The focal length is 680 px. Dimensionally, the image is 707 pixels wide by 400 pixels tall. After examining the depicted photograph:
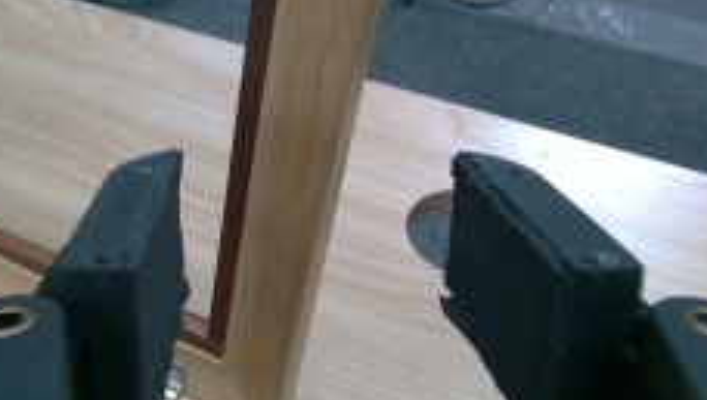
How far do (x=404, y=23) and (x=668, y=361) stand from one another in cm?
156.6

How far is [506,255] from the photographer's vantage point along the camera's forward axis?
85mm

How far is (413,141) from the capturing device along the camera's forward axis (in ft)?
1.19

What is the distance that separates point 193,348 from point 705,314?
13.3 centimetres

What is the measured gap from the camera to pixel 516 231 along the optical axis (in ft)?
0.27

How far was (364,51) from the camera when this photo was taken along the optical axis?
0.14m

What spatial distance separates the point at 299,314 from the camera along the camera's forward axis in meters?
0.16

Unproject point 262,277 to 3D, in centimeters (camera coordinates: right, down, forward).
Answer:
(-2.2, 1.8, 16.0)

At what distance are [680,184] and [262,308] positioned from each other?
0.26 metres

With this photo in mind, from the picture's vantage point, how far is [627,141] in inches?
53.70

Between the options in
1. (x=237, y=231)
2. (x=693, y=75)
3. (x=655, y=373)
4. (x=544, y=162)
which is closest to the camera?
(x=655, y=373)

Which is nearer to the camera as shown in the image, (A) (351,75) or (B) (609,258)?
(B) (609,258)

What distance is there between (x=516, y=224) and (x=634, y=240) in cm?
26.8

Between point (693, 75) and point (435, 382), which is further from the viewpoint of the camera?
point (693, 75)

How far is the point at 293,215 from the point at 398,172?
0.20 m

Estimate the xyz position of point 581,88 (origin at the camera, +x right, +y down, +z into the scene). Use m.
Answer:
(0.464, -0.233, 1.457)

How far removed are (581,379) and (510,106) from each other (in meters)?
1.38

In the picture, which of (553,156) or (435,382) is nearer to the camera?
(435,382)

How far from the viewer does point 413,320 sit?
29.1cm

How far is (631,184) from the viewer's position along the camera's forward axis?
352 millimetres

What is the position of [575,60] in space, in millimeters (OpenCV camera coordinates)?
(473, -304, 1519)

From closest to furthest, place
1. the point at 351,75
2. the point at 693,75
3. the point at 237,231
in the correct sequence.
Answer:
the point at 351,75
the point at 237,231
the point at 693,75

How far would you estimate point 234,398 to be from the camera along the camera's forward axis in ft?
0.58
